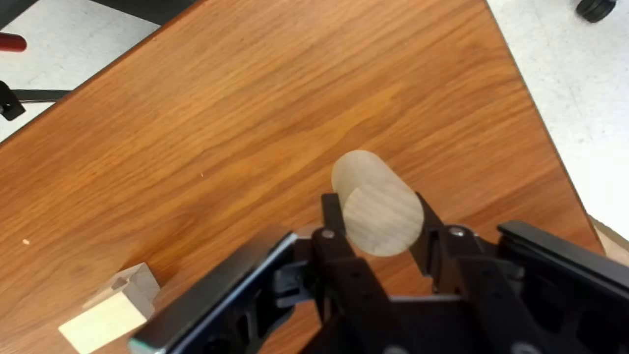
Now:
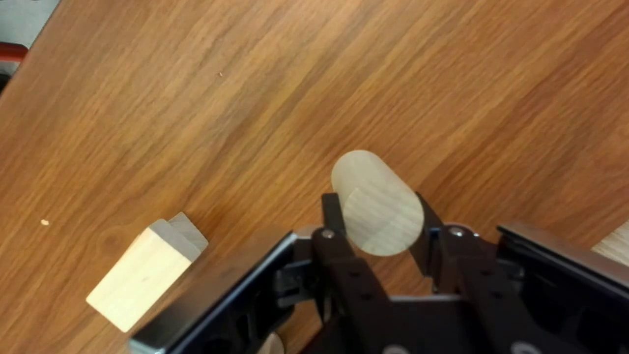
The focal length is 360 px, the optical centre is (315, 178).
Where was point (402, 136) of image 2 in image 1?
hidden
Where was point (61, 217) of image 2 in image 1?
[42, 241]
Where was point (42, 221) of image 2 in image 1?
[24, 240]
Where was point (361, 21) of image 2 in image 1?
[312, 169]
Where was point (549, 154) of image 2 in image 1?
[416, 287]
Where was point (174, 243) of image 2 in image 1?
[137, 302]
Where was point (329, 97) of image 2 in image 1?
[278, 211]
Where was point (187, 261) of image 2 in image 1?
[144, 318]
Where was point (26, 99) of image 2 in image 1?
[36, 147]
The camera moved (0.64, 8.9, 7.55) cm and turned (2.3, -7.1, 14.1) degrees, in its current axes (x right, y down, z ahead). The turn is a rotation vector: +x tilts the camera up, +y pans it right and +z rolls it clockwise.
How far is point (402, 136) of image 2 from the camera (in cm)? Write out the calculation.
In image 1: hidden, so can't triangulate
Depth by eye ≈ 21.5 cm
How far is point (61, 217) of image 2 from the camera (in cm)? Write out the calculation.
In image 1: (42, 241)
Lens distortion: small
With the camera's turn undone = (42, 241) rotated by (-2.3, 7.1, -14.1) degrees = (127, 306)
Shift in y = 306 − 217 = 89 px
Pixels from centre = 306 − 178 = 128 px
Depth = (focal length × move down − pixels from centre × move ahead) ÷ shift = (360 × 8.9 − 128 × 7.55) ÷ 89 = (3204 − 966.4) ÷ 89 = 2237.6 ÷ 89 = 25.1 cm
